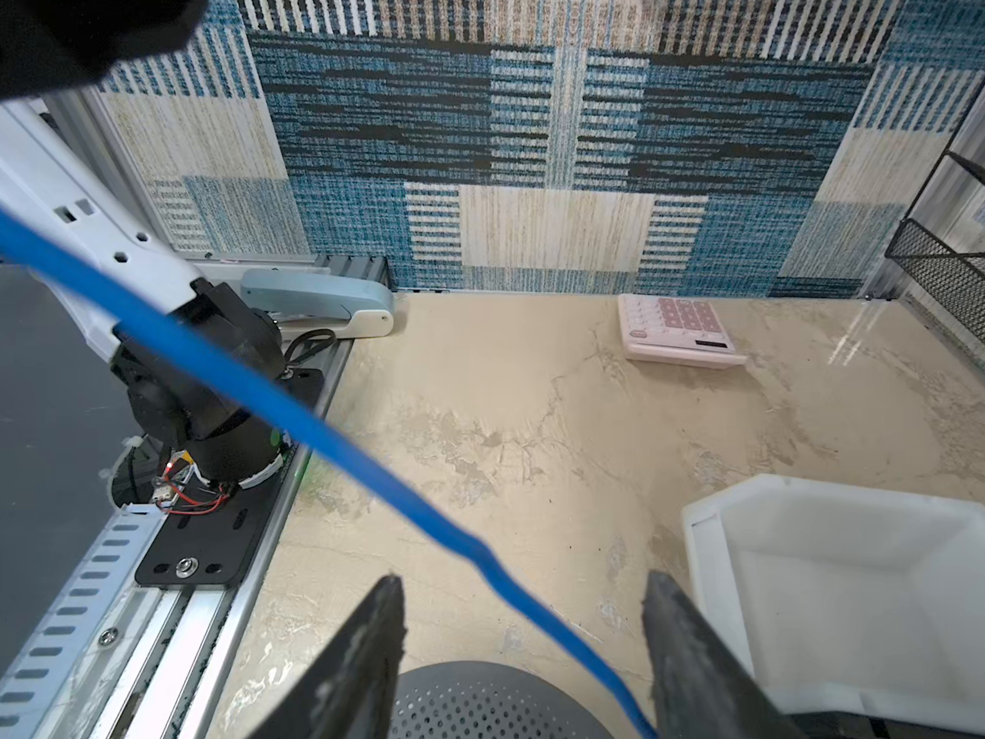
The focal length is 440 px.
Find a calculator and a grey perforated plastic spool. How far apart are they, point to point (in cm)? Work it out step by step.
Calculator: pixel (671, 327), depth ≈ 49.3 cm
Grey perforated plastic spool: pixel (461, 704), depth ≈ 21.1 cm
Difference in the image plane ≈ 27.2 cm
Depth difference = 49.3 - 21.1 = 28.2 cm
Distance = √(difference in the image plane² + depth difference²) = √(27.2² + 28.2²) = 39.2 cm
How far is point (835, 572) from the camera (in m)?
0.326
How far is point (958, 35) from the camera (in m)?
0.463
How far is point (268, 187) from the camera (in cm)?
55.0
